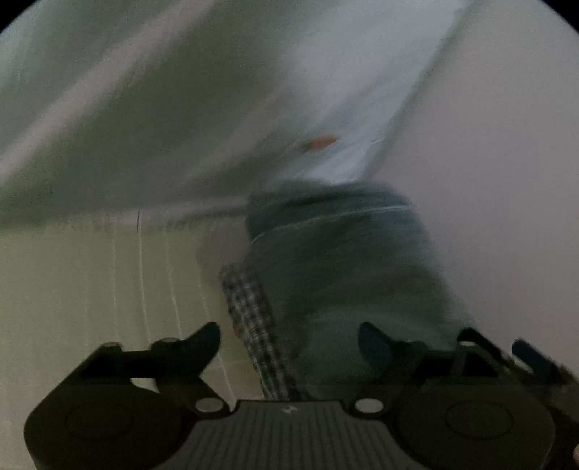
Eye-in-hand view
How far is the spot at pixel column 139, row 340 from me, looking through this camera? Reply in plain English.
Measured from the camera, the spot at pixel column 139, row 340 is 0.26 meters away.
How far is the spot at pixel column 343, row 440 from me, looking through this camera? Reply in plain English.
Measured from the camera, the spot at pixel column 343, row 440 is 0.05 meters away.
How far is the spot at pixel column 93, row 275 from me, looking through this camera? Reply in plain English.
Measured from the camera, the spot at pixel column 93, row 275 is 0.28 meters away.
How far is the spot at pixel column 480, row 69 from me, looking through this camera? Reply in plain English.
Measured from the camera, the spot at pixel column 480, row 69 is 0.29 meters away.
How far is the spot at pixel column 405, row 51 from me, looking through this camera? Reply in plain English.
Measured from the camera, the spot at pixel column 405, row 51 is 0.30 meters away.
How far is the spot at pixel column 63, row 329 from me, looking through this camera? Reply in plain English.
Measured from the camera, the spot at pixel column 63, row 329 is 0.22 meters away.
